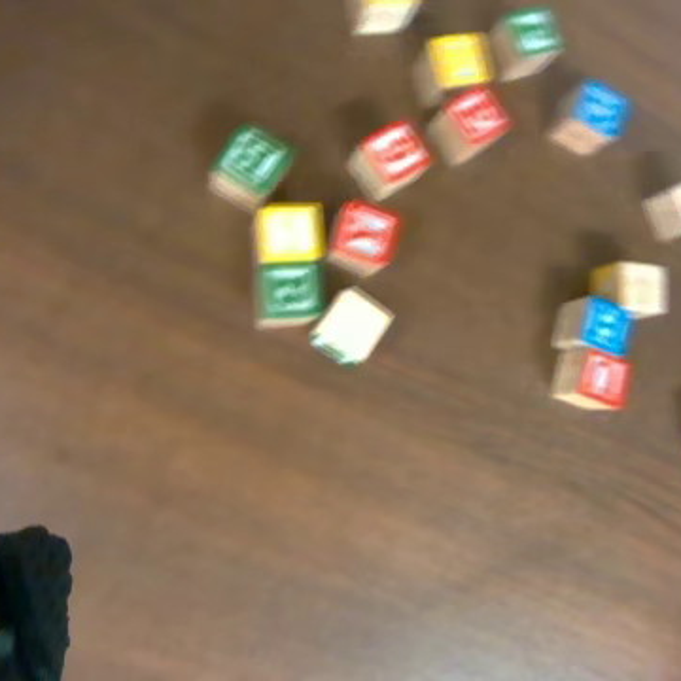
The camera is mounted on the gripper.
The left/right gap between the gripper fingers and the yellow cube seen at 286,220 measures 4.5 centimeters left.
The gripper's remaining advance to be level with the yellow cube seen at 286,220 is 25.5 centimeters.
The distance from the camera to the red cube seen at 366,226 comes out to 34.1 centimeters.
